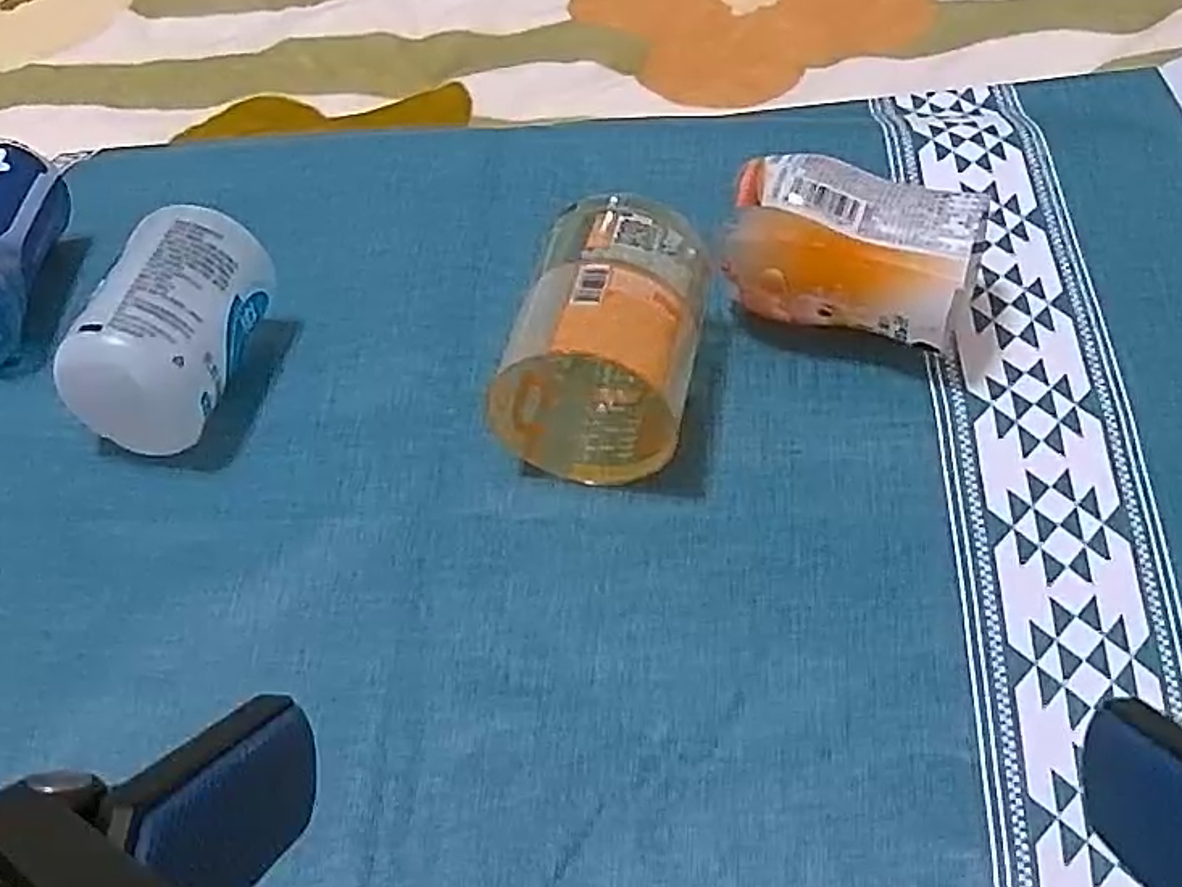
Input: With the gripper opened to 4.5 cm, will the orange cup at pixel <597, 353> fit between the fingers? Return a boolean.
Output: false
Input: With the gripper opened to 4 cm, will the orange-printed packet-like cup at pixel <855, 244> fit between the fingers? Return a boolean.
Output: false
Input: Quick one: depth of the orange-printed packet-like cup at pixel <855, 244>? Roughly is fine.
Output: 39 cm
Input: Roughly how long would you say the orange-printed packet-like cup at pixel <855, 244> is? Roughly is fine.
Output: 8 cm
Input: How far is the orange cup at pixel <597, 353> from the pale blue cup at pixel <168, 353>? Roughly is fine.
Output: 15 cm
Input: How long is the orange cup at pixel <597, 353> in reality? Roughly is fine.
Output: 9 cm
